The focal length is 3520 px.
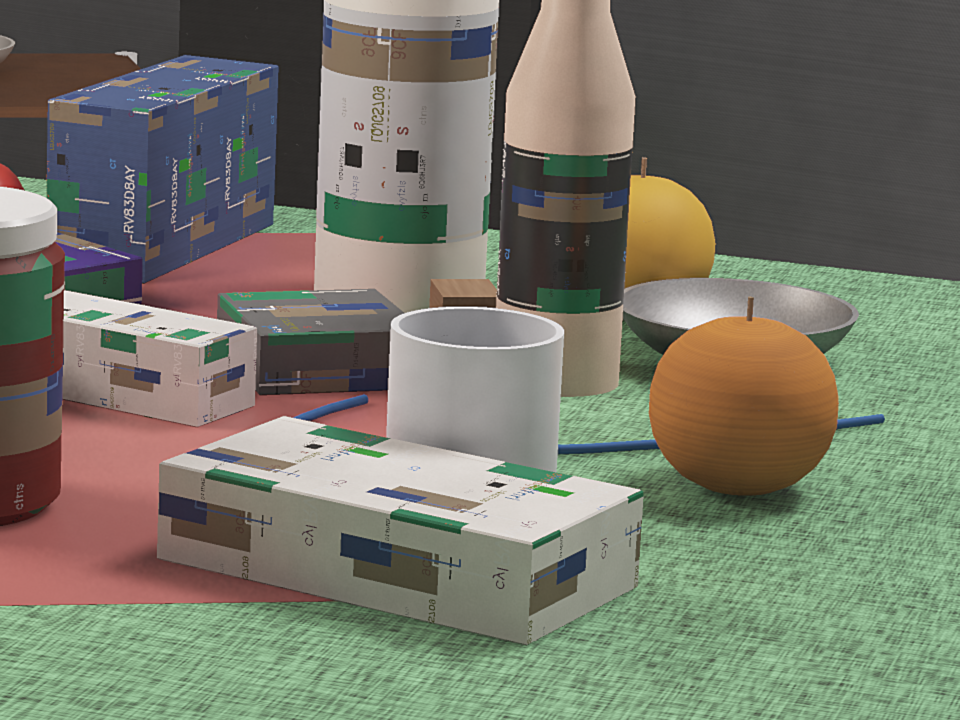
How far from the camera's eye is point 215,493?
1354mm

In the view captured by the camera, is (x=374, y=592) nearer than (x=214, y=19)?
Yes

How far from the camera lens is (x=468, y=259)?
1.780 meters

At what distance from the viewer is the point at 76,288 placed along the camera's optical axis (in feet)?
5.691

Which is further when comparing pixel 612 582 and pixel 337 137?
pixel 337 137

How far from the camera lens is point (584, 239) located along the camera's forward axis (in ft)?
5.334

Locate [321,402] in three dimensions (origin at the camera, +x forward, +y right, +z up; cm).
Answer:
(161.3, -7.3, -1.9)

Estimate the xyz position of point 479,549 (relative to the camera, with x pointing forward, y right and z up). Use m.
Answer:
(1.297, 0.000, -0.070)

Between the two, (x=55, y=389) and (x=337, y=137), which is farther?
(x=337, y=137)

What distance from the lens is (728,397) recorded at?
1.460m

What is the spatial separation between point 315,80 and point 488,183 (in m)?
1.857

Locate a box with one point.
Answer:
[401, 528]

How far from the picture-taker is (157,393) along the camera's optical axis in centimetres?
156.8

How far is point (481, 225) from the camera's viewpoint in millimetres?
1785

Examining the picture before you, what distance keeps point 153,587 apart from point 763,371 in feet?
0.928

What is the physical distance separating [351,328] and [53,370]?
0.249 m

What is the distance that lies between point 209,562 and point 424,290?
0.429 metres

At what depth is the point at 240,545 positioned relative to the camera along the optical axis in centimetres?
135.3
